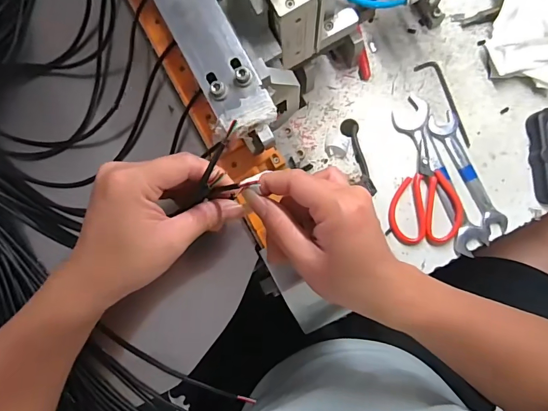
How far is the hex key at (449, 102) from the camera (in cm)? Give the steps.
Opposite edges: (414, 66), (470, 145)
Physical size across the view ≈ 11.5 cm
Size in the image = sqrt((470 - 414)^2 + (145 - 66)^2) = 97 px
Focal length ≈ 400 px
Distance from the camera = focal length * physical size / size in the image = 400 * 11.5 / 97 = 47.4 cm
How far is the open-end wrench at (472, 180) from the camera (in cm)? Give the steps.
Opposite edges: (431, 117), (492, 235)
Physical size across the view ≈ 15.7 cm
Size in the image = sqrt((492 - 431)^2 + (235 - 117)^2) = 133 px
Distance from the camera = focal length * physical size / size in the image = 400 * 15.7 / 133 = 47.2 cm
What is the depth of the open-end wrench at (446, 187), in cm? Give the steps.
Opposite edges: (391, 111), (459, 254)
Physical size across the view ≈ 18.7 cm
Size in the image = sqrt((459 - 391)^2 + (254 - 111)^2) = 158 px
Distance from the camera = focal length * physical size / size in the image = 400 * 18.7 / 158 = 47.3 cm
